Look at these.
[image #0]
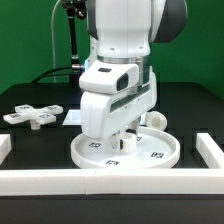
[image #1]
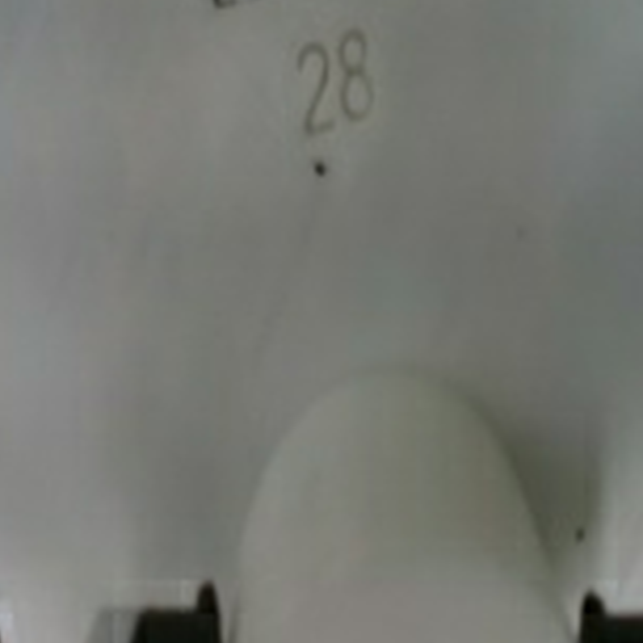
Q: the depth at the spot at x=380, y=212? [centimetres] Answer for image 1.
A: ~9.1 cm
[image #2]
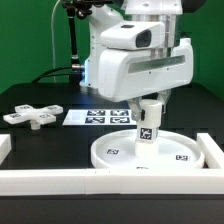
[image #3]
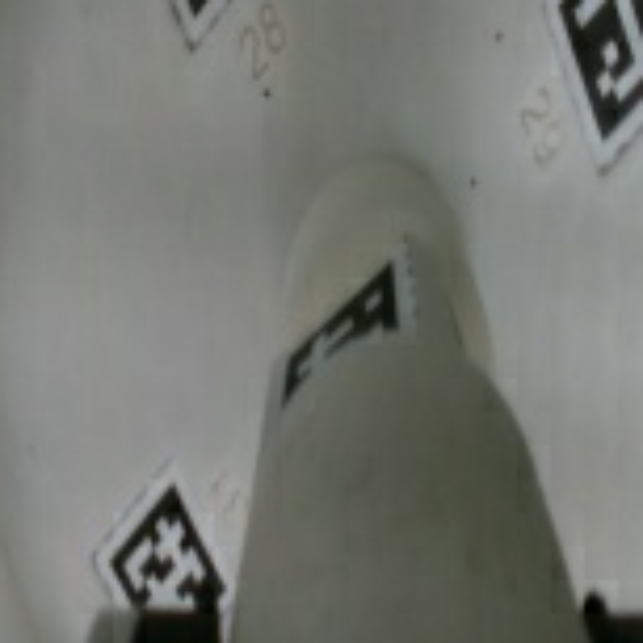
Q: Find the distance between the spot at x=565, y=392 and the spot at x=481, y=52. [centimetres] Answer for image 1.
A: ~3.1 cm
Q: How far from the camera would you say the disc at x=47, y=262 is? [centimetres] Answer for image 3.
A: ~14.8 cm
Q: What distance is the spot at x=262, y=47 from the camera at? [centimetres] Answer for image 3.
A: ~13.8 cm
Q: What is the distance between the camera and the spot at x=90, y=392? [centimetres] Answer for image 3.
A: ~15.3 cm
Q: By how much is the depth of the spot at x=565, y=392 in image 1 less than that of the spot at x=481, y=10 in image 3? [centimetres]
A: 3.9 cm
